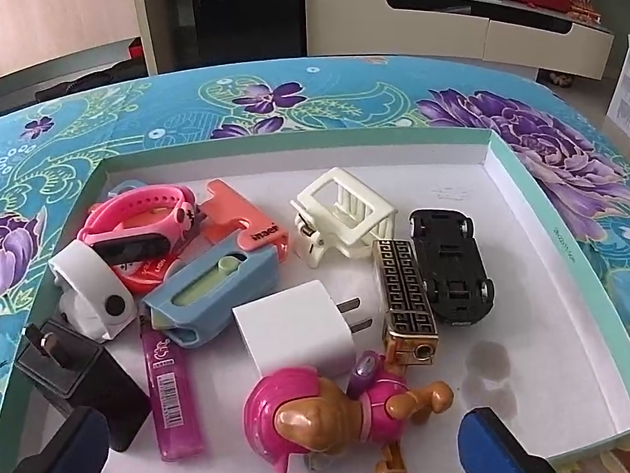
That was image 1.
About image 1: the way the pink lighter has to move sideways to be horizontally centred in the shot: right.
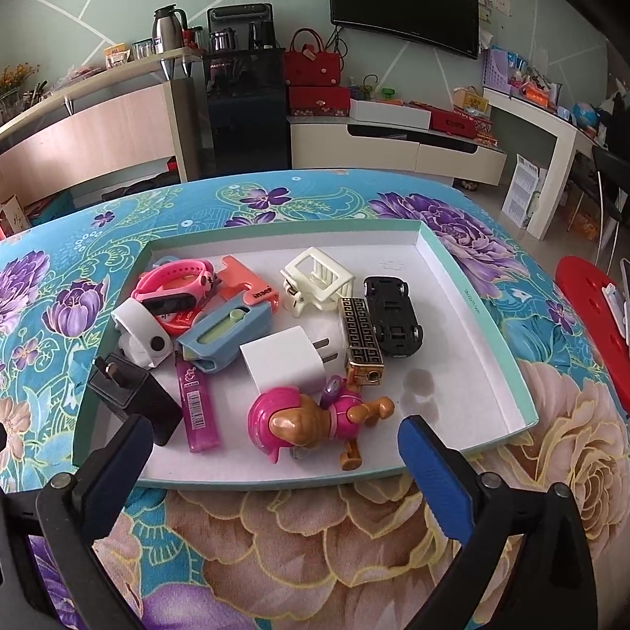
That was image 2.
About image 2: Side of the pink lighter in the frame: left.
